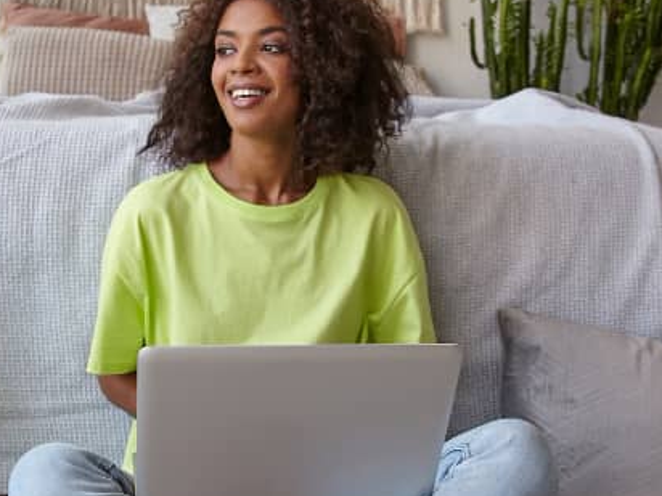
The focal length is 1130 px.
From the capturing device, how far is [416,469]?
1.18 meters

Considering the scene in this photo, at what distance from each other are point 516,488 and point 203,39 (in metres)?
0.67

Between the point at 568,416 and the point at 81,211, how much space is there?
2.34 ft

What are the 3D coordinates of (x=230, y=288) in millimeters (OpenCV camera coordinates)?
(-119, 48, 1328)

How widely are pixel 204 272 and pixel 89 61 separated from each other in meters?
1.81

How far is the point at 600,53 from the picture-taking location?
3542mm

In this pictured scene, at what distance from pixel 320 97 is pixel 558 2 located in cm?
257

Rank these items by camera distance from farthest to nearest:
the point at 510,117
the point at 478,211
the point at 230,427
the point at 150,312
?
1. the point at 510,117
2. the point at 478,211
3. the point at 150,312
4. the point at 230,427

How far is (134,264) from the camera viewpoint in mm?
1316

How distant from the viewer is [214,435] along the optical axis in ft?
3.59

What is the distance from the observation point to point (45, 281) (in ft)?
5.05

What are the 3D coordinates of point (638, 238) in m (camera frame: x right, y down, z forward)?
(0.44, -0.01, 1.65)

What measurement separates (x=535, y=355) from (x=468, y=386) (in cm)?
12

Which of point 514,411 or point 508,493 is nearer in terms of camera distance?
point 508,493

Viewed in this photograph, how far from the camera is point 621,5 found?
11.4ft

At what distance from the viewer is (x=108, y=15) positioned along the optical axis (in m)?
3.57

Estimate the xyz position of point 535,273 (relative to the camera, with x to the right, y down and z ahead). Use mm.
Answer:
(289, 38, 1617)

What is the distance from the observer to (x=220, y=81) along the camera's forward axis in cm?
137

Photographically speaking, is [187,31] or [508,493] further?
[187,31]

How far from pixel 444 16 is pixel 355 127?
2434 millimetres

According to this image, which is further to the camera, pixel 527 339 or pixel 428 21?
pixel 428 21

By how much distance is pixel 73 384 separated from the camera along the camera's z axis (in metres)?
1.55

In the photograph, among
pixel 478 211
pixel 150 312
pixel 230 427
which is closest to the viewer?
pixel 230 427
